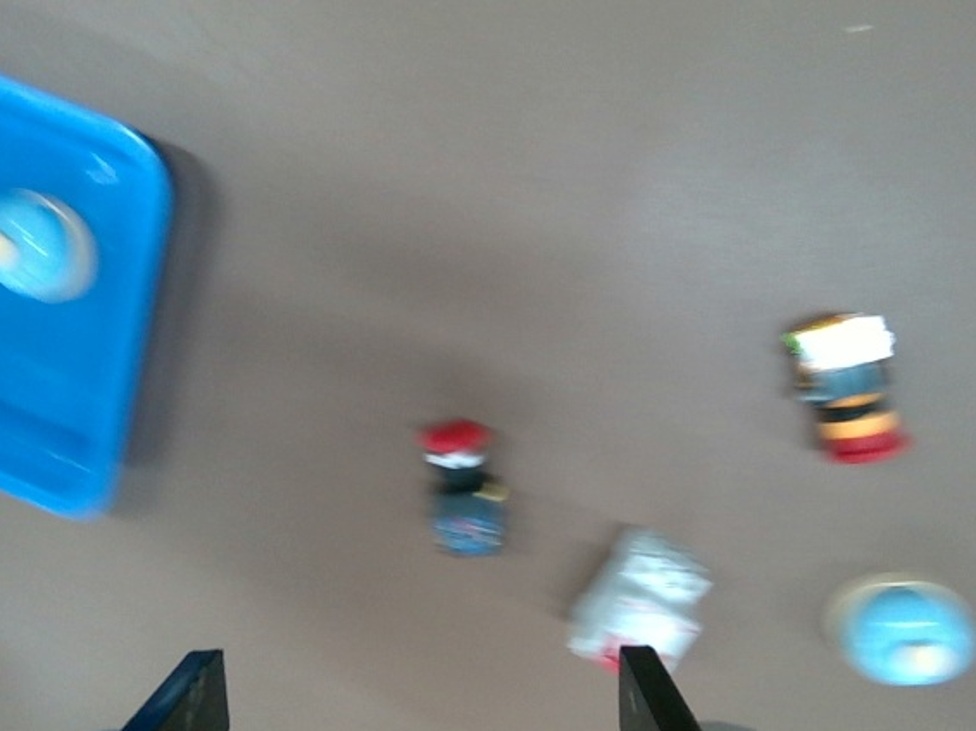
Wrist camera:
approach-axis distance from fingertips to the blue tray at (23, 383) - 31.7 cm
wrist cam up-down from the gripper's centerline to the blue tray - Up: 4.7 cm
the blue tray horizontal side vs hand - Left
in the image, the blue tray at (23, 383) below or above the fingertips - Above
